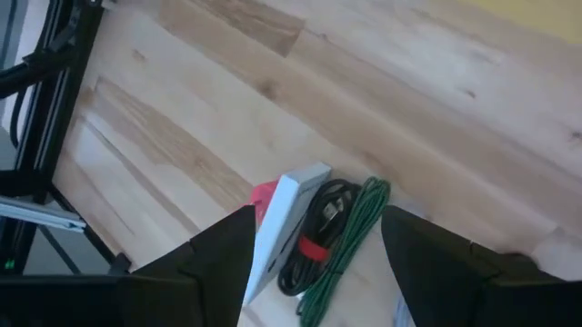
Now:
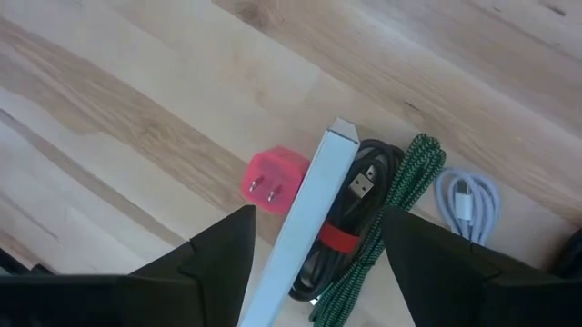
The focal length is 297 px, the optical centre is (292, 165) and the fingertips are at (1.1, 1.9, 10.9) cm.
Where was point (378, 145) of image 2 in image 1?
[344, 183]
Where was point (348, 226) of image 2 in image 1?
[320, 241]
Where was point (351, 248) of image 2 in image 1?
[323, 257]
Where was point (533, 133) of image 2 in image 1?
[457, 180]
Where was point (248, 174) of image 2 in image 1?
[252, 198]
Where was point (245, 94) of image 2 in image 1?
[259, 142]
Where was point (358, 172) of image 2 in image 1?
[329, 201]
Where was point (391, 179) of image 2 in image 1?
[350, 208]
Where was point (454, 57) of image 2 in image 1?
[398, 122]
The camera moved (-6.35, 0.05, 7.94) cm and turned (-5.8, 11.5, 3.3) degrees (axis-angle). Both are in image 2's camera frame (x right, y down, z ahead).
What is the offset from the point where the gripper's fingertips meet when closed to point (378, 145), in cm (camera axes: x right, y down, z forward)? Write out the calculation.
In image 1: (344, 183)
Lens distortion: small
With the camera's turn undone = (344, 183) rotated by (5.8, -11.5, -3.3) degrees = (284, 152)
Parallax in x = 284 - 378 = -94 px
Pixels from centre = 284 - 292 = -8 px
Depth = (focal length * move right - pixels from centre * move ahead) / parallax = (297 * (-6.35) - (-8) * 7.94) / (-94) = (-1885.95 - (-63.52)) / (-94) = -1822.43 / (-94) = 19.4 cm
Right of the camera = (x - centre x) * depth / focal length = (378 - 292) * 19.4 / 297 = 5.6 cm
Down from the camera = (y - centre y) * depth / focal length = (145 - 165) * 19.4 / 297 = -1.3 cm
From the fingertips = (right, down, depth) - fingertips = (5.6, -1.3, 19.4) - (1.1, 1.9, 10.9) = (4.5, -3.2, 8.5) cm
Between the fingers? no
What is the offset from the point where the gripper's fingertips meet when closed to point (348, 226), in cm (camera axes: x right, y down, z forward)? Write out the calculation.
In image 1: (320, 241)
Lens distortion: small
With the camera's turn undone = (320, 241) rotated by (5.8, -11.5, -3.3) degrees = (264, 210)
Parallax in x = 264 - 348 = -84 px
Pixels from centre = 264 - 292 = -28 px
Depth = (focal length * move right - pixels from centre * move ahead) / parallax = (297 * (-6.35) - (-28) * 7.94) / (-84) = (-1885.95 - (-222.32)) / (-84) = -1663.63 / (-84) = 19.8 cm
Right of the camera = (x - centre x) * depth / focal length = (348 - 292) * 19.8 / 297 = 3.7 cm
Down from the camera = (y - centre y) * depth / focal length = (226 - 165) * 19.8 / 297 = 4.1 cm
From the fingertips = (right, down, depth) - fingertips = (3.7, 4.1, 19.8) - (1.1, 1.9, 10.9) = (2.6, 2.2, 8.9) cm
Between the fingers? no
